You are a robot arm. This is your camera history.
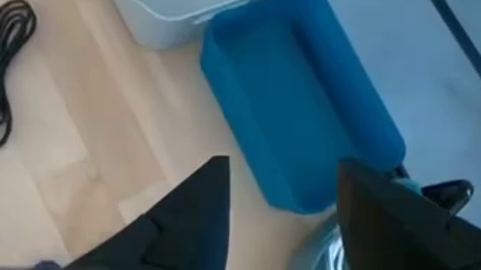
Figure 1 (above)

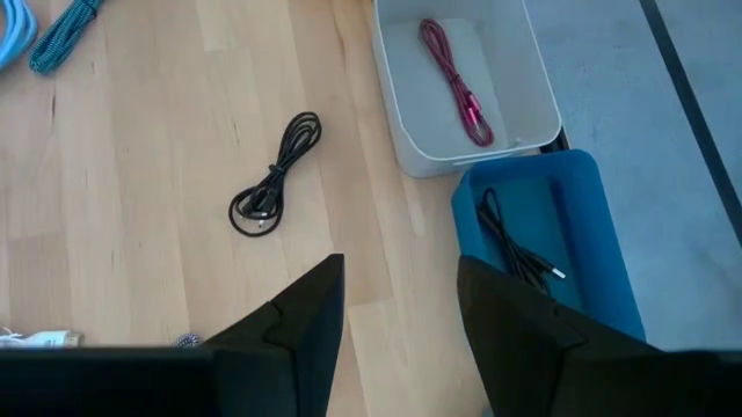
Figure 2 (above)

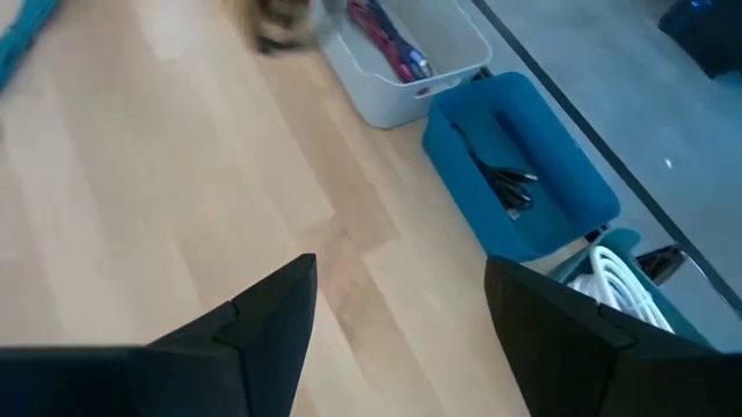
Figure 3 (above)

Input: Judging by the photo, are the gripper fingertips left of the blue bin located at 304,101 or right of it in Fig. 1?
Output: Left.
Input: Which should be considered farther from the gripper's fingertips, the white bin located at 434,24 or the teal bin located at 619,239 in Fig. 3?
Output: The white bin.
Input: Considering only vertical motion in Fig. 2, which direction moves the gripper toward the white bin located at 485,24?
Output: Up.
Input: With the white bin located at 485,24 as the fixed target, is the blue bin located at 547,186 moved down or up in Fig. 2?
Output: Up.
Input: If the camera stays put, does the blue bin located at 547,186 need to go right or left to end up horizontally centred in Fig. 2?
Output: Left.
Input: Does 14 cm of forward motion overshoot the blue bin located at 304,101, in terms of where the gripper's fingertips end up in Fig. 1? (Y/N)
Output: N.
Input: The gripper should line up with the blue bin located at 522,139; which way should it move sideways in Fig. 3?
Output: Right.
